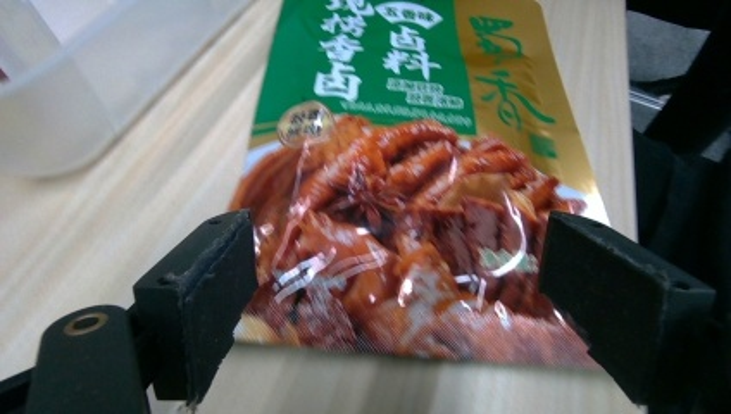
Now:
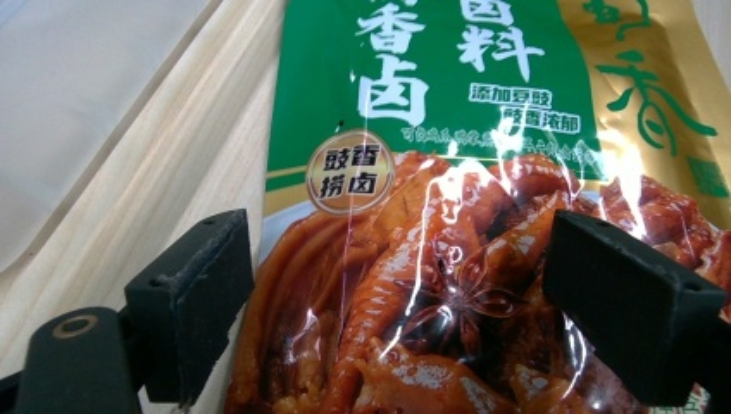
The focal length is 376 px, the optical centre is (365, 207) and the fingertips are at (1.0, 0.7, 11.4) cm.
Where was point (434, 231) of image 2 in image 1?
[355, 157]
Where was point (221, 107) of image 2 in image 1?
[226, 88]
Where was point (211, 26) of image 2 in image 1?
[223, 41]
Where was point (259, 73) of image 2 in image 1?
[253, 69]
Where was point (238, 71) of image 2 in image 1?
[239, 68]
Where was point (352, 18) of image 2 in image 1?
[316, 40]
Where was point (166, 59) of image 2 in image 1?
[191, 56]
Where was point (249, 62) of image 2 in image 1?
[247, 63]
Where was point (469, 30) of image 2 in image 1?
[392, 52]
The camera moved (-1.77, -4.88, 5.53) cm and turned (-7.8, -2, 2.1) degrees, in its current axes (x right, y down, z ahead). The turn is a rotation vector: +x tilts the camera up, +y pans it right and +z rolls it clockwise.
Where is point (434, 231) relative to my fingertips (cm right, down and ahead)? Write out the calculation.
Match in image 1: (355, 157)
Lens distortion: small
With the camera's turn undone = (355, 157) rotated by (7.8, 2, -2.1) degrees = (365, 104)
Disparity in y = 104 - 231 = -127 px
Pixels from centre = 104 - 207 = -103 px
Depth = (focal length × move down - pixels from centre × move ahead) / disparity = (376 × (-4.88) - (-103) × 5.53) / (-127) = (-1834.88 - (-569.59)) / (-127) = -1265.29 / (-127) = 10.0 cm
Right of the camera = (x - centre x) × depth / focal length = (434 - 365) × 10.0 / 376 = 1.8 cm
Down from the camera = (y - centre y) × depth / focal length = (231 - 207) × 10.0 / 376 = 0.6 cm
From the fingertips = (right, down, depth) - fingertips = (1.8, 0.6, 10.0) - (1.0, 0.7, 11.4) = (0.8, -0.1, -1.4) cm
Between the fingers? yes
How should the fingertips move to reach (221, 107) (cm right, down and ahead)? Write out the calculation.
Match in image 1: (226, 88)
Lens distortion: small
With the camera's turn undone = (226, 88) rotated by (7.8, 2, -2.1) degrees = (228, 36)
Disparity in y = 36 - 107 = -71 px
Pixels from centre = 36 - 207 = -171 px
Depth = (focal length × move down - pixels from centre × move ahead) / disparity = (376 × (-4.88) - (-171) × 5.53) / (-71) = (-1834.88 - (-945.63)) / (-71) = -889.25 / (-71) = 12.5 cm
Right of the camera = (x - centre x) × depth / focal length = (221 - 365) × 12.5 / 376 = -4.8 cm
Down from the camera = (y - centre y) × depth / focal length = (107 - 207) × 12.5 / 376 = -3.3 cm
From the fingertips = (right, down, depth) - fingertips = (-4.8, -3.3, 12.5) - (1.0, 0.7, 11.4) = (-5.8, -4.0, 1.1) cm
Between the fingers? no
